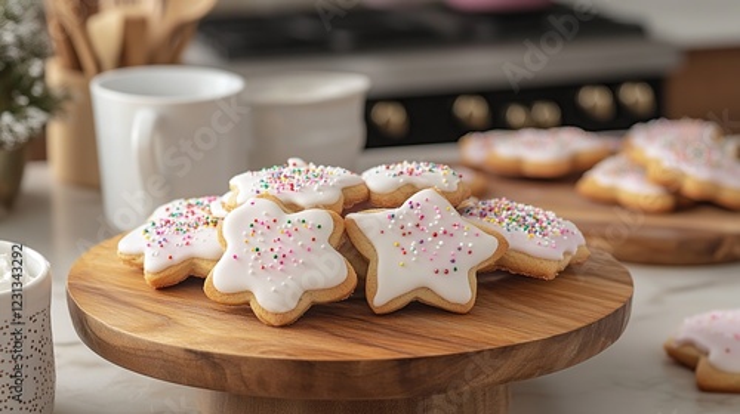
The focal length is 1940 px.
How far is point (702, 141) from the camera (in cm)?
134.7
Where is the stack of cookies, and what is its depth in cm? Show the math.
Location: (350, 238)
Opposite edges: (119, 243), (580, 234)
Size in pixels = sqrt((580 - 119)**2 + (243 - 234)**2) = 461 px
Actual size ~ 24.2 cm
Depth = focal length * actual size / size in pixels = 1940 * 24.2 / 461 = 101.8 cm
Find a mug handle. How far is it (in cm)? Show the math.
Location: (144, 144)
Opposite edges: (144, 110), (144, 187)
Size in pixels = 187 - 110 = 77 px
Actual size ~ 4.9 cm
Depth = focal length * actual size / size in pixels = 1940 * 4.9 / 77 = 123.5 cm
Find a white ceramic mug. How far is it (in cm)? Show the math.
Location: (166, 136)
Opposite edges: (101, 184), (243, 82)
Size in pixels = sqrt((243 - 101)**2 + (184 - 82)**2) = 175 px
Actual size ~ 11.4 cm
Depth = focal length * actual size / size in pixels = 1940 * 11.4 / 175 = 126.4 cm
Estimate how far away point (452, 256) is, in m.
1.00
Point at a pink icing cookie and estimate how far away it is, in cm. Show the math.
Location: (422, 253)
Opposite edges: (352, 243), (496, 259)
Size in pixels = sqrt((496 - 352)**2 + (259 - 243)**2) = 145 px
Actual size ~ 7.5 cm
Depth = focal length * actual size / size in pixels = 1940 * 7.5 / 145 = 100.3 cm
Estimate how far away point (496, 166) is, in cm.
138.2
